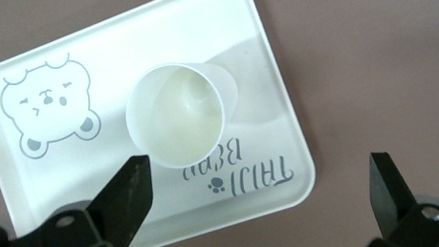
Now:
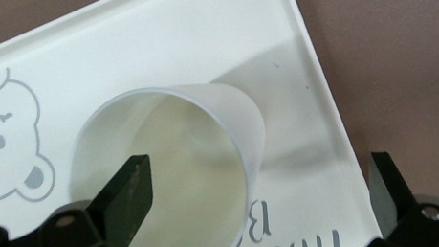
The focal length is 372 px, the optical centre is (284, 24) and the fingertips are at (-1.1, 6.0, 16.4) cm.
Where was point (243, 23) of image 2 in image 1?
[225, 25]
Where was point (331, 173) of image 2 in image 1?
[280, 121]
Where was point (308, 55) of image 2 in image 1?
[265, 47]
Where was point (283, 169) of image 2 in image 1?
[249, 118]
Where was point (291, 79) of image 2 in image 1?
[255, 61]
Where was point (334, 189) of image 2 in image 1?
[281, 131]
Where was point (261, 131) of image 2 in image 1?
[235, 92]
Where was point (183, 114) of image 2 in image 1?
[186, 82]
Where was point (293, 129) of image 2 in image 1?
[255, 92]
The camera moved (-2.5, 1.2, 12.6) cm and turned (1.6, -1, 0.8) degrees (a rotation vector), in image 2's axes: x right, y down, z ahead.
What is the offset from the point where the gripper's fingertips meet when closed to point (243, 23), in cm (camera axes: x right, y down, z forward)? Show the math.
In image 1: (225, 25)
Lens distortion: small
Corrected for the turn = (225, 25) rotated by (-1.6, 1, -0.8) degrees = (232, 36)
Shift in y = 36 - 23 = 13 px
Pixels from centre = 36 - 24 = 12 px
Depth = (focal length * move down - pixels from centre * move ahead) / shift = (372 * 1.2 - 12 * 12.6) / 13 = (446.4 - 151.2) / 13 = 295.2 / 13 = 22.7 cm
Right of the camera = (x - centre x) * depth / focal length = (243 - 284) * 22.7 / 372 = -2.5 cm
Down from the camera = (y - centre y) * depth / focal length = (23 - 24) * 22.7 / 372 = -0.1 cm
From the fingertips = (right, down, depth) - fingertips = (-2.5, -0.1, 22.7) - (-1.1, 6.0, 16.4) = (-1.4, -6.1, 6.3) cm
Would closing now pinch that exact spot? no
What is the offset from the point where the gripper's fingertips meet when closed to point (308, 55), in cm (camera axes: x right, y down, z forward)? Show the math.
In image 1: (265, 47)
Lens distortion: small
Corrected for the turn = (265, 47) rotated by (-1.6, 1, -0.8) degrees = (272, 58)
Shift in x = 272 - 308 = -36 px
Pixels from centre = 272 - 284 = -12 px
Depth = (focal length * move right - pixels from centre * move ahead) / shift = (372 * (-2.5) - (-12) * 12.6) / (-36) = (-930 - (-151.2)) / (-36) = -778.8 / (-36) = 21.6 cm
Right of the camera = (x - centre x) * depth / focal length = (308 - 284) * 21.6 / 372 = 1.4 cm
Down from the camera = (y - centre y) * depth / focal length = (55 - 24) * 21.6 / 372 = 1.8 cm
From the fingertips = (right, down, depth) - fingertips = (1.4, 1.8, 21.6) - (-1.1, 6.0, 16.4) = (2.5, -4.2, 5.2) cm
Would closing now pinch that exact spot? no
